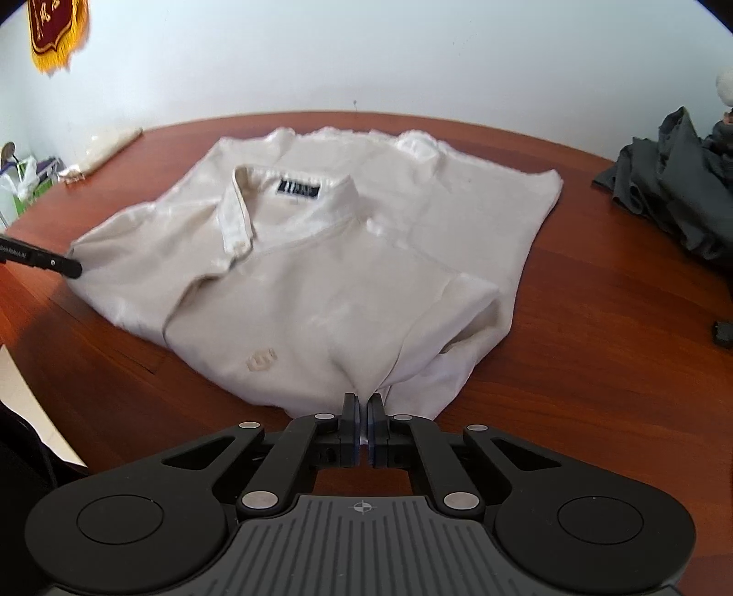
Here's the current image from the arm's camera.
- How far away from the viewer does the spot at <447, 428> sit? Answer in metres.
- 0.175 m.
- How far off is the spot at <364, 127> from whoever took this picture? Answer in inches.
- 20.5 in.
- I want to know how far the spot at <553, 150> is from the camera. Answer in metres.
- 0.462 m.
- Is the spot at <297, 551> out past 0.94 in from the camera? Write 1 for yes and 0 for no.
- 1
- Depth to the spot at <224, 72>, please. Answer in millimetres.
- 593 mm.
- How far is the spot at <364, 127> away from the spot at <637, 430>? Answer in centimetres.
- 57.0 cm.
